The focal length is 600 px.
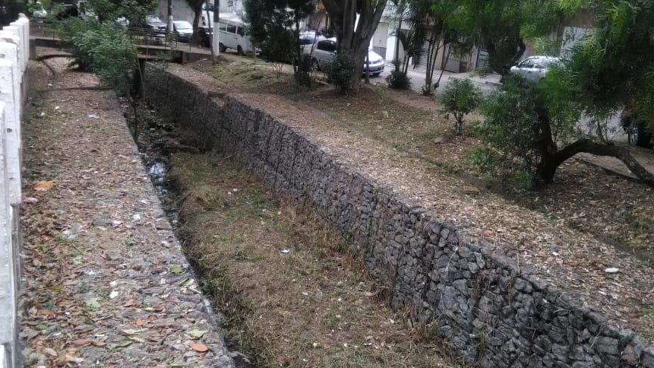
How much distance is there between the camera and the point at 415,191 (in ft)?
23.0

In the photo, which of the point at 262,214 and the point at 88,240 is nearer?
the point at 88,240

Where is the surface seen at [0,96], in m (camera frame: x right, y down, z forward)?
(-3.06, -0.81, 5.68)

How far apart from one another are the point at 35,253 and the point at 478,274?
3.81m

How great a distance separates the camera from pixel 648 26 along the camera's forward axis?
473 cm

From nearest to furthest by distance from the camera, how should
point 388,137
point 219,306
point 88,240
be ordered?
1. point 88,240
2. point 219,306
3. point 388,137

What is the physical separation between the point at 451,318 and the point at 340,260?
2.29 m

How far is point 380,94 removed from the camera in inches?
589

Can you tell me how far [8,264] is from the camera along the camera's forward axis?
292cm

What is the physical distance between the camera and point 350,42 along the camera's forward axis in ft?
49.1

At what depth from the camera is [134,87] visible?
52.6 ft

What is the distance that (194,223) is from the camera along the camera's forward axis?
30.1ft

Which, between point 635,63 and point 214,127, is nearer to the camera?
point 635,63

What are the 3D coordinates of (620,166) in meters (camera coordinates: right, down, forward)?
(4.34, -0.26, 8.76)

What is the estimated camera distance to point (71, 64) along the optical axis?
1651cm

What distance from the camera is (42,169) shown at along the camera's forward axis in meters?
7.02

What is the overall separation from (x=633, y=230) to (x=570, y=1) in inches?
111

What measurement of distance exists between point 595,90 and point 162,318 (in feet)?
14.8

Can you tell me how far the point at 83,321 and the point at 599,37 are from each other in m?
4.59

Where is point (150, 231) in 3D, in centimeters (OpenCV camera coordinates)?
(-159, 43, 543)

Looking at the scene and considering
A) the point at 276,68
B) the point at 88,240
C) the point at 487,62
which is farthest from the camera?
the point at 276,68

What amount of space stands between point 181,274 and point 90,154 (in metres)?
3.75

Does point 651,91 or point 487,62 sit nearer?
point 651,91
